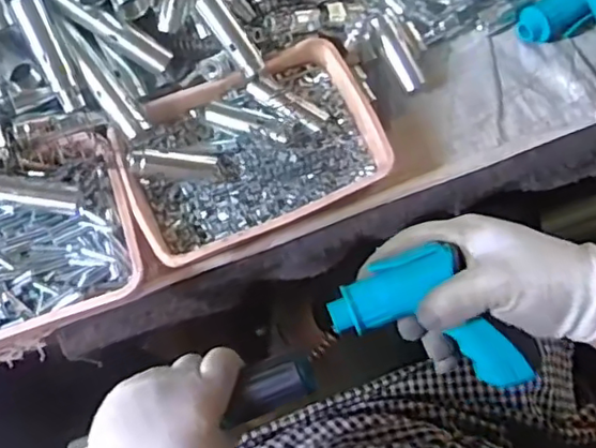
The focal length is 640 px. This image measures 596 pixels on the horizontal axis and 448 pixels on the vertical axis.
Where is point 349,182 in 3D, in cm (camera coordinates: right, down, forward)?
(4.2, -3.4, 52.6)

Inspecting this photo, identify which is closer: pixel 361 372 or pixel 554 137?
pixel 554 137

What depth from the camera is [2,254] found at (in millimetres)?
476

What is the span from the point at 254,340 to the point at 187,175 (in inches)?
20.67

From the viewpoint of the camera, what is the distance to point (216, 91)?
52.1 centimetres

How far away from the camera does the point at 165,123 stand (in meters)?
0.540

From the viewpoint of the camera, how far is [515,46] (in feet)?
1.962

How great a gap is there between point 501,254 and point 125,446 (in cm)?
25.5

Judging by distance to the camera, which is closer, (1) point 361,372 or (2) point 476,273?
(2) point 476,273

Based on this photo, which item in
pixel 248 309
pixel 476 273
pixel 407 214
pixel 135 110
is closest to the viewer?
pixel 476 273

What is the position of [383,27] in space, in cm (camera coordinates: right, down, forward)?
(7.5, -17.2, 56.3)

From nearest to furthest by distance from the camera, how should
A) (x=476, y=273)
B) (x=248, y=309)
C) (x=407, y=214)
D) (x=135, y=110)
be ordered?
(x=476, y=273) → (x=135, y=110) → (x=407, y=214) → (x=248, y=309)

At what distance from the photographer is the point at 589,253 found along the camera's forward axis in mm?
393

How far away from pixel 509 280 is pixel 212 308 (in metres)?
0.259

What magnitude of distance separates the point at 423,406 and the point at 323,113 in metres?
0.288

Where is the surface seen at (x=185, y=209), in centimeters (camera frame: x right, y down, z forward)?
(-9.0, -1.2, 51.5)

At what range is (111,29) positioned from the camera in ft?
1.641

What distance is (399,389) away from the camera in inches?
24.80

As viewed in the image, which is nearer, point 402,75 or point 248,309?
point 402,75

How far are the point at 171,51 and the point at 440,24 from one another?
24.3 centimetres

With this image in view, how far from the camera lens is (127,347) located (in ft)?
3.111

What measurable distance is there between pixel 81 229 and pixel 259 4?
0.232 meters

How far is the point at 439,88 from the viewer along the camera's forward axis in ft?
1.899
